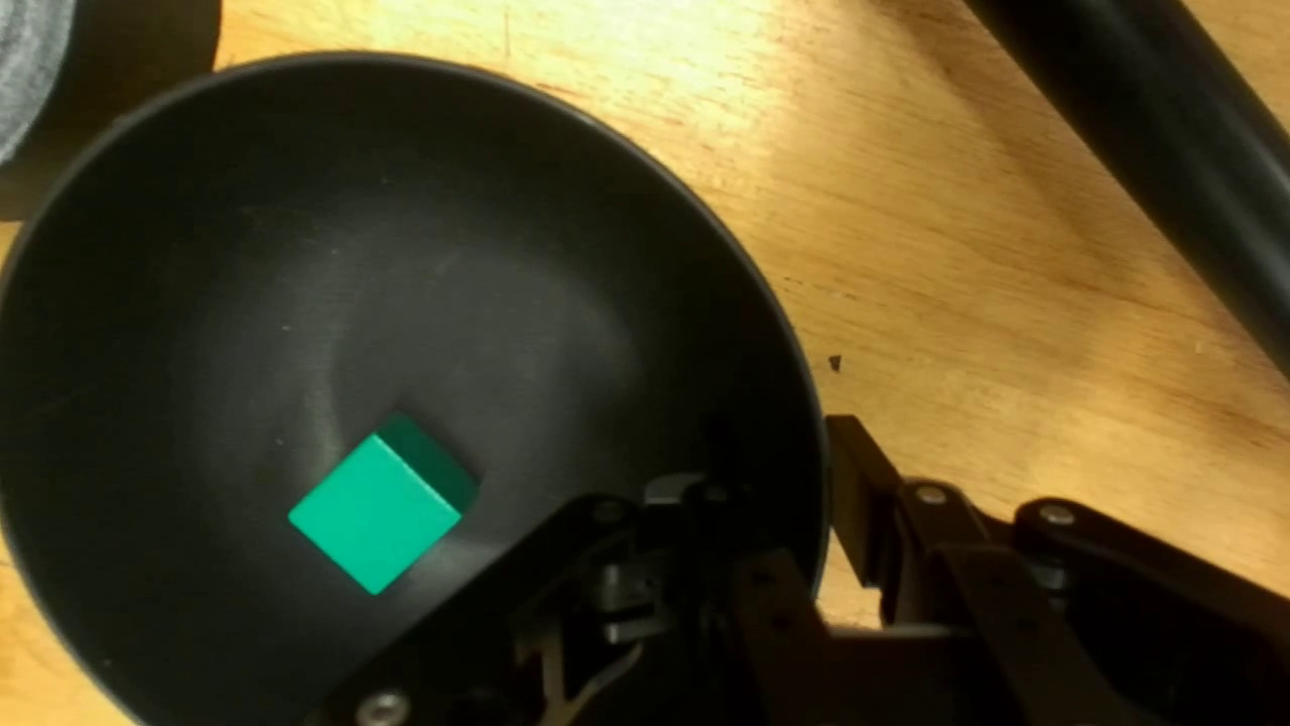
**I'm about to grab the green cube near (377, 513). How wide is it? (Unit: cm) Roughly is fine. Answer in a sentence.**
The green cube near (377, 513) is approximately 4 centimeters in width.

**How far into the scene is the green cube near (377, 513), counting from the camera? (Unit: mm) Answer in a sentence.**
The green cube near (377, 513) sits 185 millimeters from the camera.

